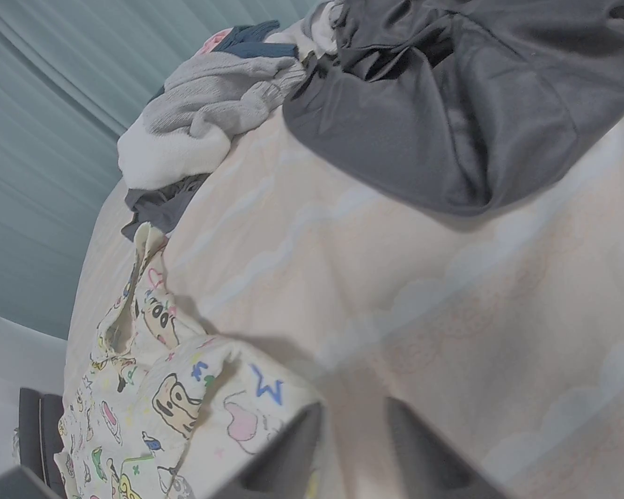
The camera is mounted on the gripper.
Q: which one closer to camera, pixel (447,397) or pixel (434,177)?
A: Pixel (447,397) is in front.
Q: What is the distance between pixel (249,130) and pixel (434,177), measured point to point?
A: Close to 10.4 inches.
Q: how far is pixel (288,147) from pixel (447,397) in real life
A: Close to 8.8 inches.
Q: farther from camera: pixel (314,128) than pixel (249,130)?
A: nope
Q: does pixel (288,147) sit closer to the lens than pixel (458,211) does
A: nope
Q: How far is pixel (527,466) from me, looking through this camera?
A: Depth: 1.7 inches.
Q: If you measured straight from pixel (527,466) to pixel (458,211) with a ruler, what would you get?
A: The distance is about 4.2 inches.
